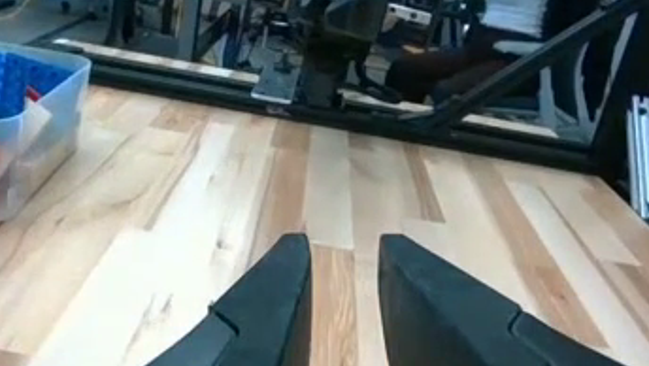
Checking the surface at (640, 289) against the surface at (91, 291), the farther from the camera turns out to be the surface at (640, 289).
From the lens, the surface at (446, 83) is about 757 millimetres away.
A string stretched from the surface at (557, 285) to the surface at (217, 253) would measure 226 millimetres.
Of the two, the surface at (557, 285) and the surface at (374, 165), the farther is the surface at (374, 165).
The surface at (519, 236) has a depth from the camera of 471 millimetres.
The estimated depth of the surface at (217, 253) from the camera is 372 millimetres.
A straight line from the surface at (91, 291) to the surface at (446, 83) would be 546 millimetres long.
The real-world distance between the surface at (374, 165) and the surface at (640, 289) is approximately 216 millimetres.
